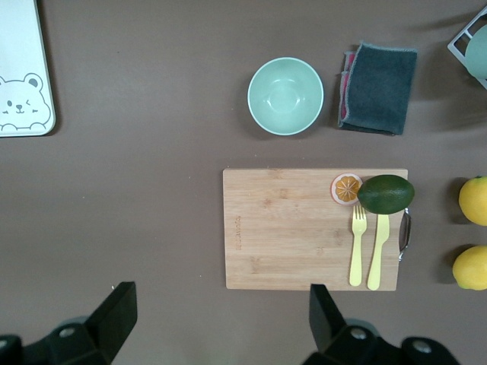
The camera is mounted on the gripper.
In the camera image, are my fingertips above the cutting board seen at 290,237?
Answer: No.
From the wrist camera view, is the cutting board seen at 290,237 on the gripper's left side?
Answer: No.
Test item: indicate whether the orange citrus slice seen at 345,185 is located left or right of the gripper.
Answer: Right.
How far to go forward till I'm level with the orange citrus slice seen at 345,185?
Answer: 36.2 cm.
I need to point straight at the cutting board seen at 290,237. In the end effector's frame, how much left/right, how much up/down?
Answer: 9.9 cm right; 8.6 cm down.
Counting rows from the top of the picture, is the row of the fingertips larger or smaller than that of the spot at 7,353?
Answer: Smaller.
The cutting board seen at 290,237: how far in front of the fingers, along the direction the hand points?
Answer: 38.1 cm.
